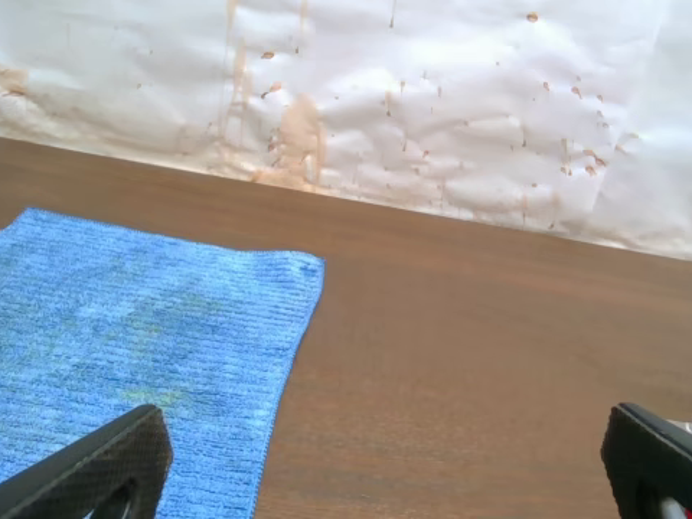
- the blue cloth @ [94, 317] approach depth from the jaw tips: 208mm
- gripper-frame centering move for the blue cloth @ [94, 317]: 224mm left, 120mm down
